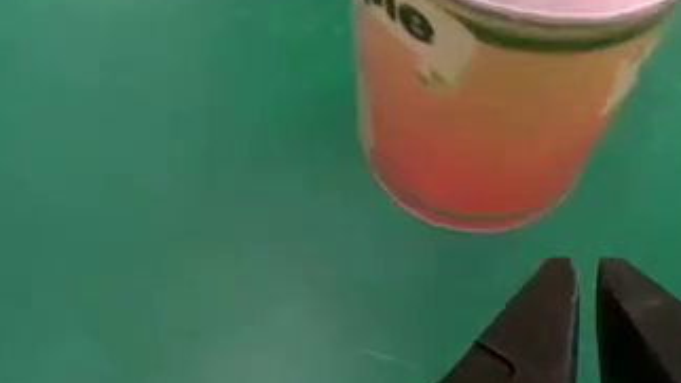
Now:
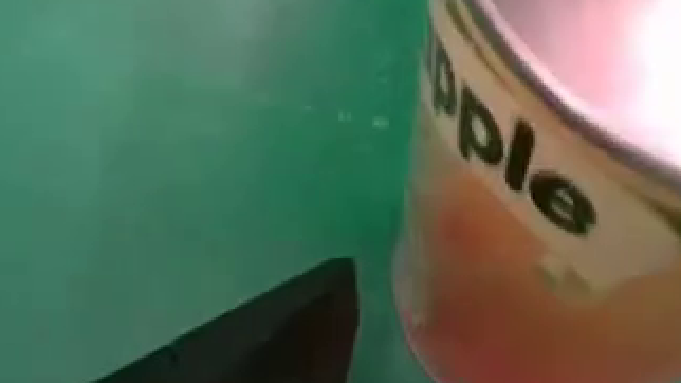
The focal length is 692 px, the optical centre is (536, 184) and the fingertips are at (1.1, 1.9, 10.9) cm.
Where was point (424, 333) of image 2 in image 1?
[377, 155]
